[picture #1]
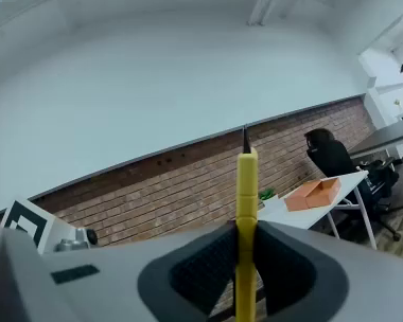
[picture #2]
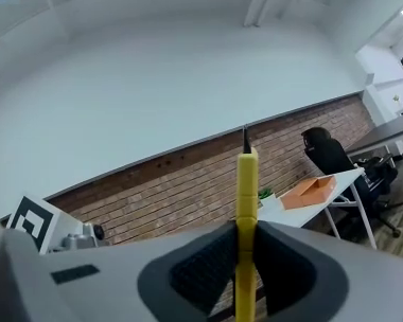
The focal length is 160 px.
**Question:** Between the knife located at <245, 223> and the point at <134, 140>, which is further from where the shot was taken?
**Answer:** the point at <134, 140>

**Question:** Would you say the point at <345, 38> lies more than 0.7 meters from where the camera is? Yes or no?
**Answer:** yes

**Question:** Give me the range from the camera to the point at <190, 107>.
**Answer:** 1.36 meters

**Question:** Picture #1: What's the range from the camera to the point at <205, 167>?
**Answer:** 1.35 meters

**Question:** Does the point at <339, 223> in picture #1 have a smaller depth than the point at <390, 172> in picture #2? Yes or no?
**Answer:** no

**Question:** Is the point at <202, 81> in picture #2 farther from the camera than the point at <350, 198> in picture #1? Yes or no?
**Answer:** yes

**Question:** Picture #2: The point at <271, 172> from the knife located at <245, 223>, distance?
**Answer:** 1.44 meters

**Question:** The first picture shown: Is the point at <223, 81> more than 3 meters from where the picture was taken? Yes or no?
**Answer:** no

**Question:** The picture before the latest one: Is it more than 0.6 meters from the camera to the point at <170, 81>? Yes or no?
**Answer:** yes

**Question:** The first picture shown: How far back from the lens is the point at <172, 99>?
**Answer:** 1.32 meters

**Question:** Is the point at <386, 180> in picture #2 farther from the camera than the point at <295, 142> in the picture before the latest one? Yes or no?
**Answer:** no

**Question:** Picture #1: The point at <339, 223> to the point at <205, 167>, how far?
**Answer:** 1.57 meters

